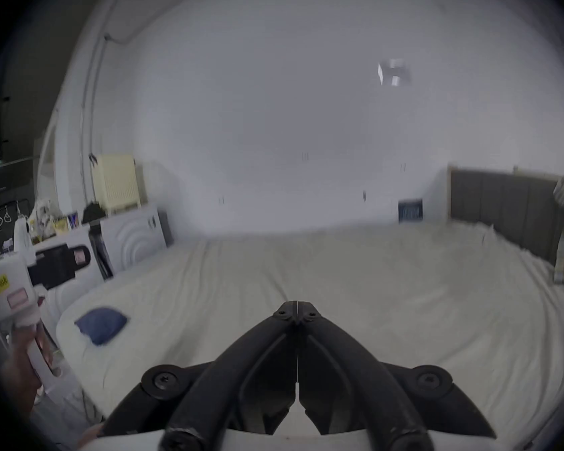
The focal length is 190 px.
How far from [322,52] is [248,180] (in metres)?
1.02

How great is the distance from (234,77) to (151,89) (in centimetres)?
94.9

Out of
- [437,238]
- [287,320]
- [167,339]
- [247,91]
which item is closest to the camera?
[287,320]

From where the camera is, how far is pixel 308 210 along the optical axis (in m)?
1.21

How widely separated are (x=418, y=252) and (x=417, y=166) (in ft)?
2.20

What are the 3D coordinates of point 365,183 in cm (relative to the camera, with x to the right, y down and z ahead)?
(50.9, -25.9, 107.6)

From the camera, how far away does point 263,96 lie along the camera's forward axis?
1063 mm

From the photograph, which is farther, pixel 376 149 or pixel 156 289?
pixel 376 149

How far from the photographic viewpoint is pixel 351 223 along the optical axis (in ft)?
3.80

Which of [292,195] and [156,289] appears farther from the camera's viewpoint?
[292,195]

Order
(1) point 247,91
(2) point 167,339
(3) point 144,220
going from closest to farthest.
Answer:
1. (2) point 167,339
2. (1) point 247,91
3. (3) point 144,220

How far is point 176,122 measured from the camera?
4.123 feet

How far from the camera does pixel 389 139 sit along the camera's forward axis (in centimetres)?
96.3

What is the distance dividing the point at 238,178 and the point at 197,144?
0.45 meters

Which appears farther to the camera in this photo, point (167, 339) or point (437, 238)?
point (437, 238)

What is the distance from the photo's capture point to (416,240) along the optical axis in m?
0.72

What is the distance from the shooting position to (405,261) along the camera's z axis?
59.0 centimetres

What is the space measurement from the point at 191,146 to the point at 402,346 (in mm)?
1622

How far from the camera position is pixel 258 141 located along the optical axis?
3.804 feet

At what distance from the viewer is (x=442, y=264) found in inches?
19.16

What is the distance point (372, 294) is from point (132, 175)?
189.3cm

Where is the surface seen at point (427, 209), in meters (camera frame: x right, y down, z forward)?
(0.947, -0.098, 1.003)

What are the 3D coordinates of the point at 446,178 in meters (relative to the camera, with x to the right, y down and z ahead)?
(1.075, -0.303, 0.909)
